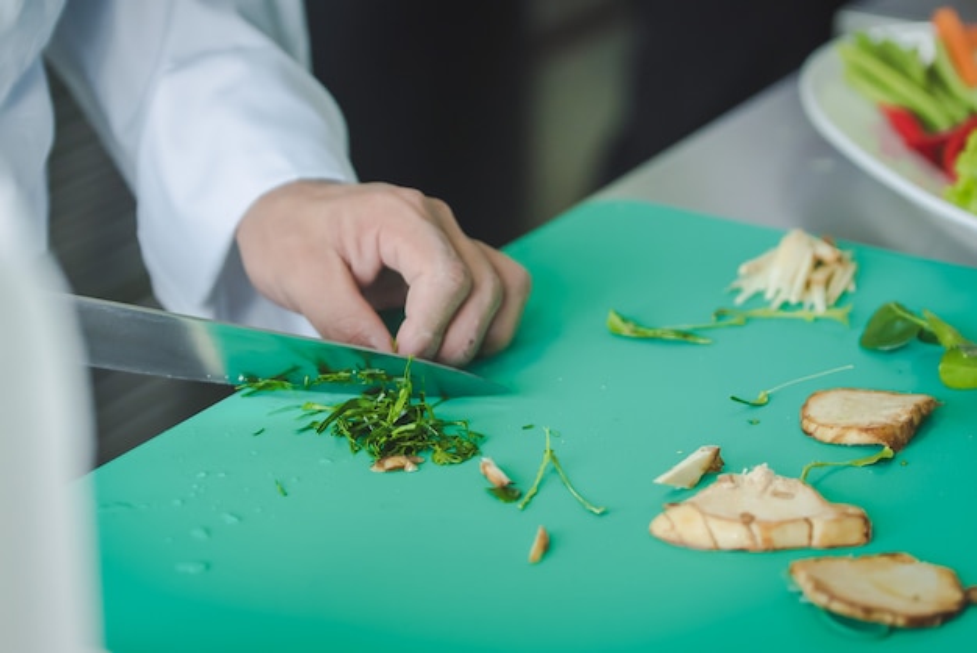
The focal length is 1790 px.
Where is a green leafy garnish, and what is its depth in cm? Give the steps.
Position in the image: (717, 321)
Edges: (611, 330), (851, 308)
Size in the image = √((851 - 611)² + (330 - 308)²) = 241 px
Actual size ≈ 9.9 cm
Depth = focal length · actual size / size in the image = 1790 · 9.9 / 241 = 73.5 cm
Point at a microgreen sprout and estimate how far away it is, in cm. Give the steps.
Position in the image: (771, 391)
Edges: (734, 400), (851, 364)
Size in the image = √((851 - 734)² + (400 - 364)²) = 122 px
Actual size ≈ 4.7 cm
Depth = focal length · actual size / size in the image = 1790 · 4.7 / 122 = 69.0 cm
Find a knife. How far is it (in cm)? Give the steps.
Position in the image: (244, 352)
Edges: (81, 330), (506, 389)
Size in the image = √((506 - 81)² + (389 - 330)²) = 429 px
Actual size ≈ 15.9 cm
Depth = focal length · actual size / size in the image = 1790 · 15.9 / 429 = 66.3 cm
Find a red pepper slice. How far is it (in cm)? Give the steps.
Position in the image: (916, 133)
Edges: (882, 105), (941, 155)
Size in the image = √((941 - 882)² + (155 - 105)²) = 77 px
Actual size ≈ 3.9 cm
Depth = focal length · actual size / size in the image = 1790 · 3.9 / 77 = 90.7 cm
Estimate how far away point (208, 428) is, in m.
0.675
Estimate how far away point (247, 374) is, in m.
0.690
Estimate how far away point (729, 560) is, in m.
0.598
